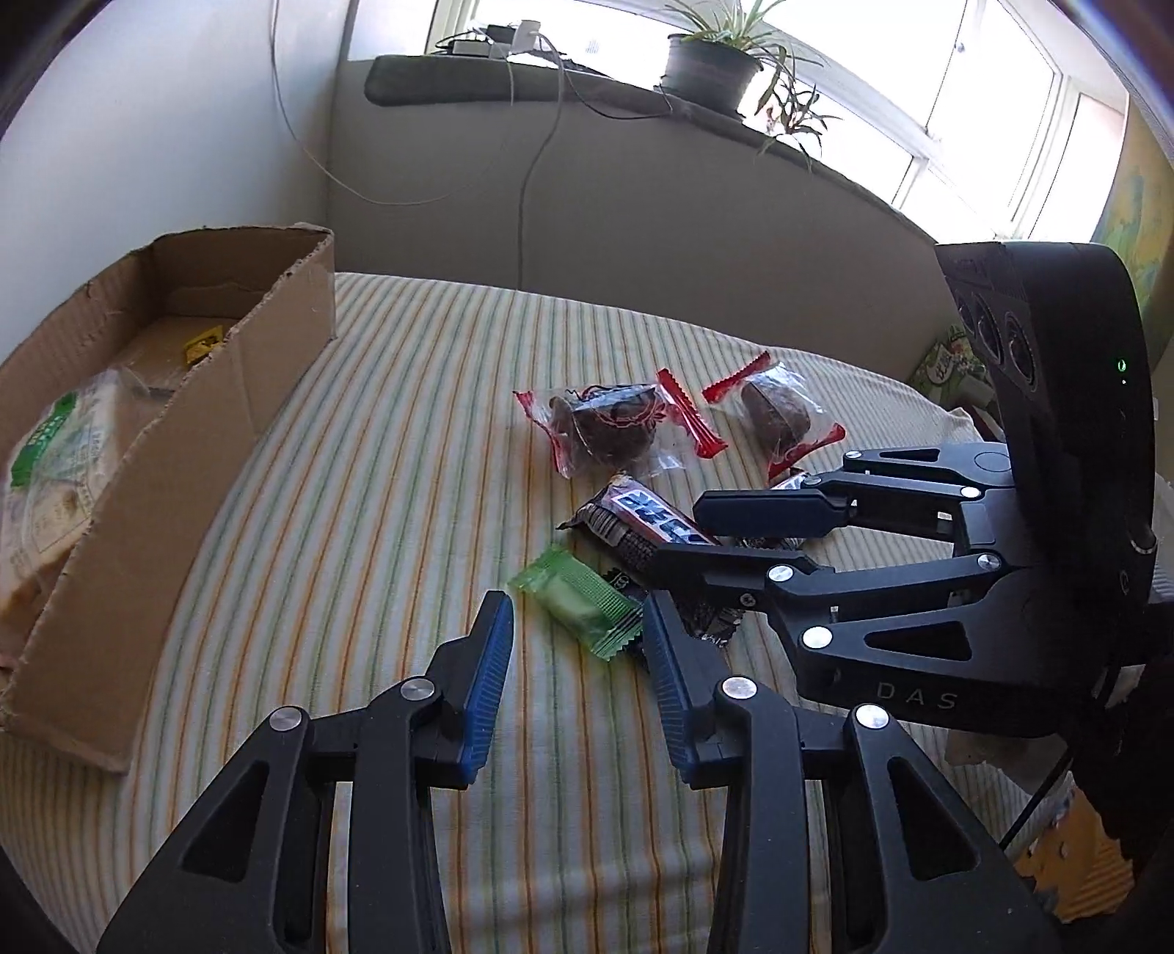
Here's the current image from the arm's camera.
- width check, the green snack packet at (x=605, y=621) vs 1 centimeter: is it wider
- Yes.
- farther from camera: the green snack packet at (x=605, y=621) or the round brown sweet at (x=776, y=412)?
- It would be the round brown sweet.
